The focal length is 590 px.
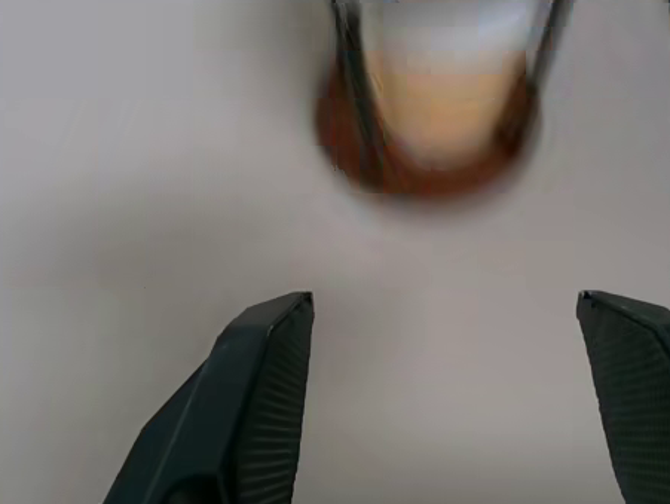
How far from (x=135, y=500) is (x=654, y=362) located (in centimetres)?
6.3

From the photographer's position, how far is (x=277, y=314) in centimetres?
8.4

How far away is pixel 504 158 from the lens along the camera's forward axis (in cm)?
25.5

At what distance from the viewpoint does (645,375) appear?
0.241ft

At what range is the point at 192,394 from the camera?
7.0 cm

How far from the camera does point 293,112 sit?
11.11 inches

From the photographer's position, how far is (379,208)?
256 mm

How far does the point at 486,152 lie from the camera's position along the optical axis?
0.833 ft

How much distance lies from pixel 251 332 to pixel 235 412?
1.4 cm

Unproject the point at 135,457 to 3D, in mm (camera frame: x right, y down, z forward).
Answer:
(-22, 23, 65)

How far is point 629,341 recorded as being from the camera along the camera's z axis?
0.261 ft

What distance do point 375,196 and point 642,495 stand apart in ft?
0.638

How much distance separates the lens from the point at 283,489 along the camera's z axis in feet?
0.254

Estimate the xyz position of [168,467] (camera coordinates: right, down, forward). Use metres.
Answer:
(-0.017, 0.022, 0.061)

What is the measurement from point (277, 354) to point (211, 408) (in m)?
0.014

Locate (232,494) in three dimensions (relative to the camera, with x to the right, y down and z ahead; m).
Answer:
(-0.011, 0.026, 0.062)
